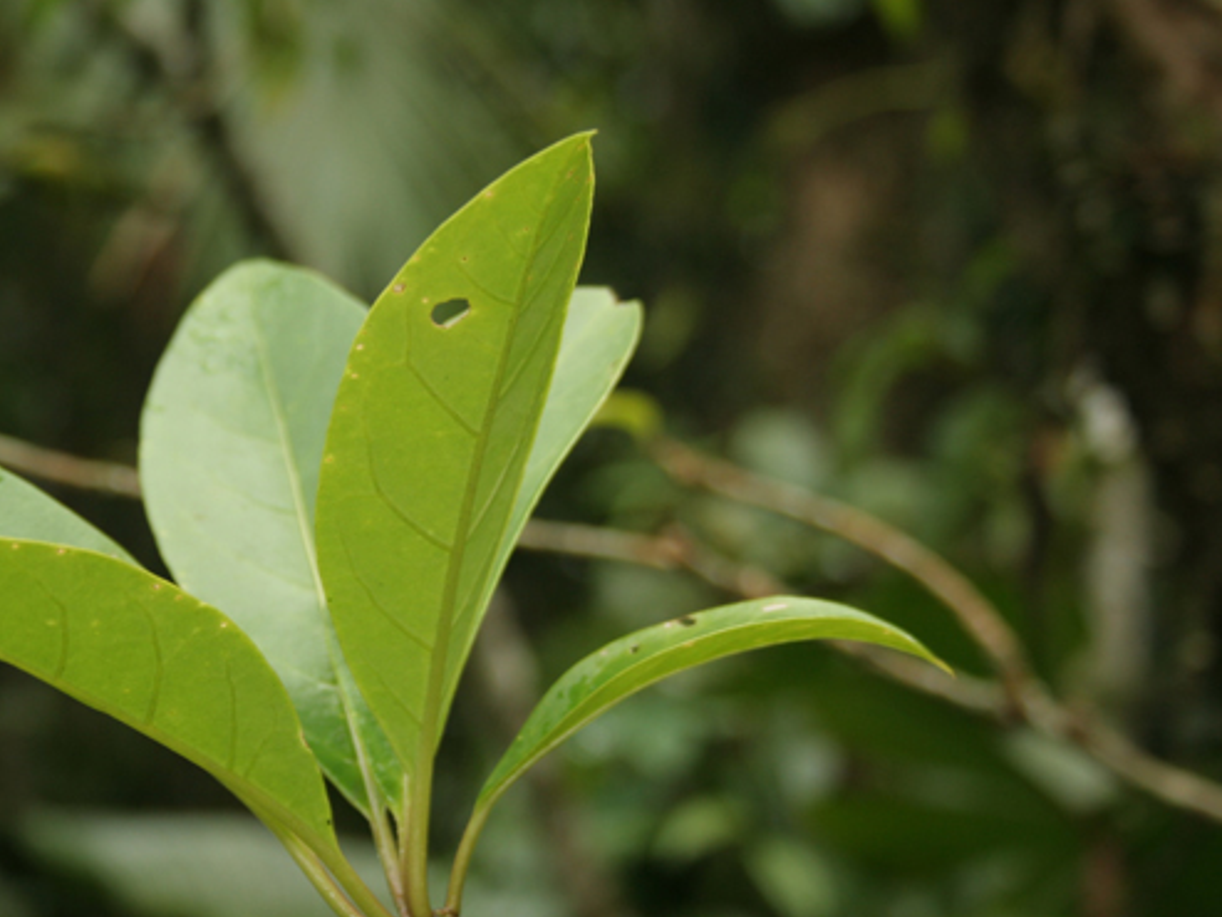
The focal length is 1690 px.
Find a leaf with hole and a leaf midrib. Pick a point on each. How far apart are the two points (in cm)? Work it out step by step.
Leaf with hole: at (444, 439), depth ≈ 23.5 cm
Leaf midrib: at (467, 514), depth ≈ 23.8 cm
Gap in the image plane ≈ 1.1 cm
Depth gap = 23.8 - 23.5 = 0.3 cm
Straight-line distance = sqrt(gap in the image plane^2 + depth gap^2) = sqrt(1.1^2 + 0.3^2) = 1.1 cm
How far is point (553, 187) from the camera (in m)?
0.224
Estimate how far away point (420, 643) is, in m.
0.248
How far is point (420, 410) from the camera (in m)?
0.234
